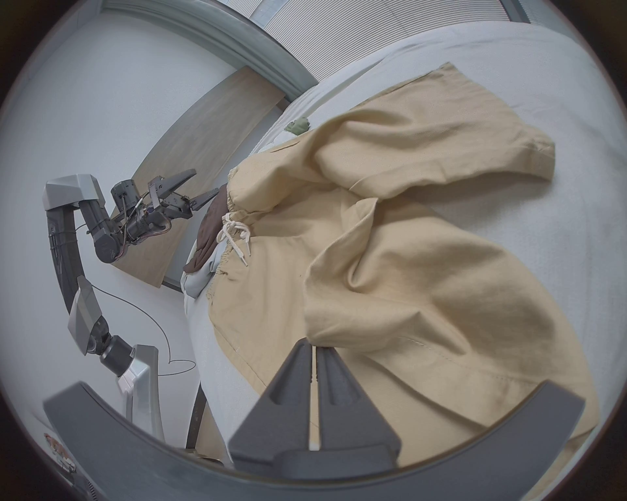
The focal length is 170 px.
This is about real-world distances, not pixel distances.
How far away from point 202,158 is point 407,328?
42.01 inches

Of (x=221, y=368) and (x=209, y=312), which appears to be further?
(x=209, y=312)

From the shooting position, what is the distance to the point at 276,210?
0.777 ft

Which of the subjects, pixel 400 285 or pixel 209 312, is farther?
pixel 209 312

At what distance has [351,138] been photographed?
0.418 ft

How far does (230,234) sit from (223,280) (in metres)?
0.09

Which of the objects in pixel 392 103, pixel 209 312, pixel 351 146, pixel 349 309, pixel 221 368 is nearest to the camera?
pixel 349 309

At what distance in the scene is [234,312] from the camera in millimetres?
206

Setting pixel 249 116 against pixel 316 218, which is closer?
pixel 316 218

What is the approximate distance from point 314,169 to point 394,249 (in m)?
0.11

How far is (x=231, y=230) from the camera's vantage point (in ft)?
1.00

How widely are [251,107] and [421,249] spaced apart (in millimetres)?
1295

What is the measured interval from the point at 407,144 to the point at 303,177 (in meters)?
0.10

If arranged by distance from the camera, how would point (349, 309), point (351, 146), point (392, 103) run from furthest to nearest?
point (392, 103) > point (351, 146) > point (349, 309)

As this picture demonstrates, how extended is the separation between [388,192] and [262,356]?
0.17 meters

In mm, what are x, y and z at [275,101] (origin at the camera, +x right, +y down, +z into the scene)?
(-265, -1062, 940)

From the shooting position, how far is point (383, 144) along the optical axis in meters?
0.11

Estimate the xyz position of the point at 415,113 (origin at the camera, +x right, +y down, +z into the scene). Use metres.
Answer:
(0.107, -0.142, 0.127)

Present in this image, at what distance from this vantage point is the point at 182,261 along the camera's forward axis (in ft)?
2.44

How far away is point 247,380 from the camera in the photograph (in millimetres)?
143

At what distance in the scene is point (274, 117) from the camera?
40.61 inches

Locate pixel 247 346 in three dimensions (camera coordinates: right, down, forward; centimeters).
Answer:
(-7.2, 10.5, 16.3)

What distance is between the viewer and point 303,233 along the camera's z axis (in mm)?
179
